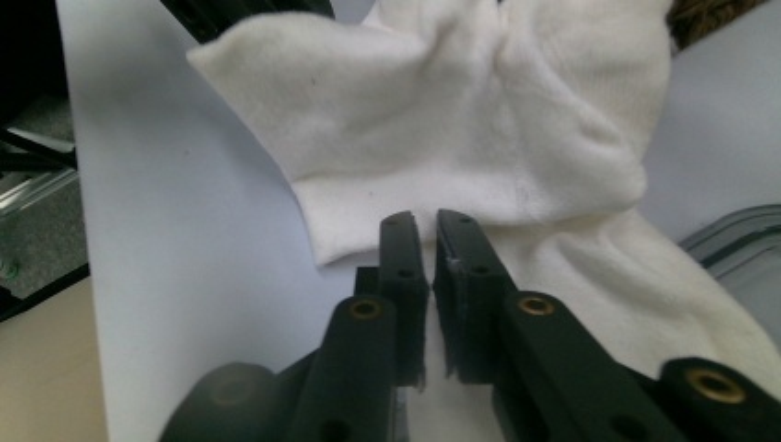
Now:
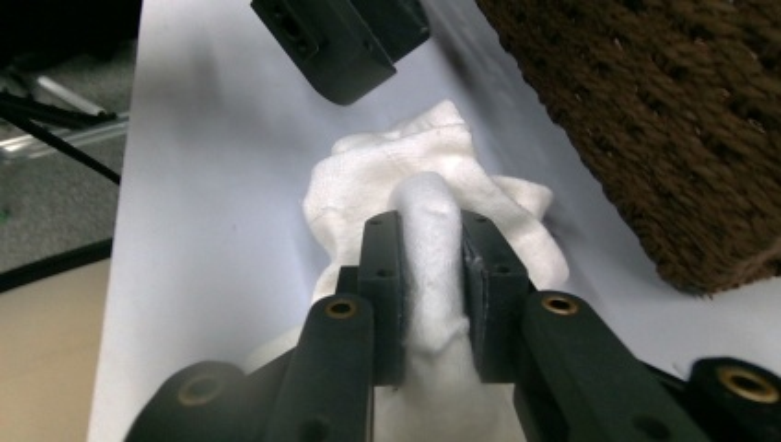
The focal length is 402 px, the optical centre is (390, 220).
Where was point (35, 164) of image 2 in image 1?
[29, 214]
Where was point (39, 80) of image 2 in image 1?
[9, 131]
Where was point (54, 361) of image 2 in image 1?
[78, 343]
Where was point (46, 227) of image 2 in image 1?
[58, 269]
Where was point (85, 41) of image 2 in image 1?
[39, 82]
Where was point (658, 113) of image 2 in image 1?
out of view
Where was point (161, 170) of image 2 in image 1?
[108, 127]
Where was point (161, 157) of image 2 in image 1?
[106, 116]
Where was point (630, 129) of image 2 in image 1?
out of view
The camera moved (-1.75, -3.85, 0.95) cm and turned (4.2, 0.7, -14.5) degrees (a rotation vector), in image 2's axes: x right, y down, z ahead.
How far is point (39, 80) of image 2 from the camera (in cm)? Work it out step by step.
Match in image 1: (9, 131)
Lens distortion: small
With the camera's turn undone = (9, 131) rotated by (-4.2, -0.7, 14.5) degrees = (39, 69)
Parallax in y = 69 − 80 = -11 px
Pixels from centre = 69 − 220 = -151 px
Depth = (focal length × move down − pixels from centre × move ahead) ÷ parallax = (402 × (-3.85) − (-151) × 0.95) ÷ (-11) = (-1547.7 − (-143.45)) ÷ (-11) = -1404.25 ÷ (-11) = 127.7 cm
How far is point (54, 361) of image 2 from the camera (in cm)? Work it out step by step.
Match in image 1: (78, 343)
Lens distortion: small
With the camera's turn undone = (78, 343) rotated by (-4.2, -0.7, 14.5) degrees = (39, 291)
Parallax in y = 291 − 361 = -70 px
Pixels from centre = 291 − 220 = 71 px
Depth = (focal length × move down − pixels from centre × move ahead) ÷ parallax = (402 × (-3.85) − 71 × 0.95) ÷ (-70) = (-1547.7 − 67.45) ÷ (-70) = -1615.15 ÷ (-70) = 23.1 cm
